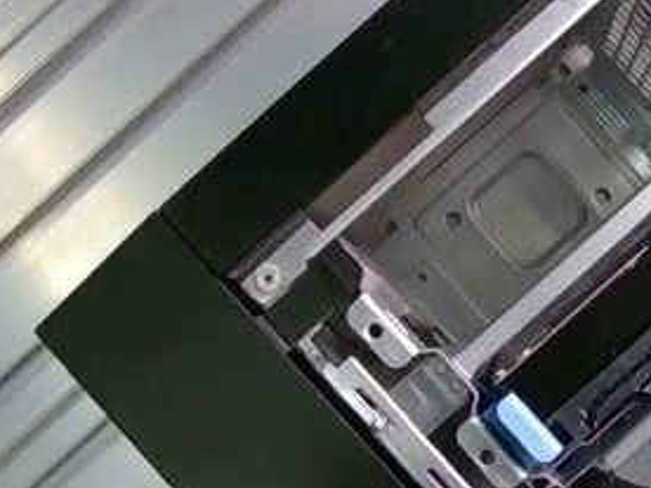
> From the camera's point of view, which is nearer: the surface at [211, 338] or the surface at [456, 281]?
The surface at [211, 338]
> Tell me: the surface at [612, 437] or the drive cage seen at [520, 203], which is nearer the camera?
The surface at [612, 437]
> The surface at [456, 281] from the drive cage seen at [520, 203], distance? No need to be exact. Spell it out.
Four centimetres
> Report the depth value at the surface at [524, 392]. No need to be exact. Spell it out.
Twenty centimetres
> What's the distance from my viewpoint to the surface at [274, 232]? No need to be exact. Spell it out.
Nineteen centimetres
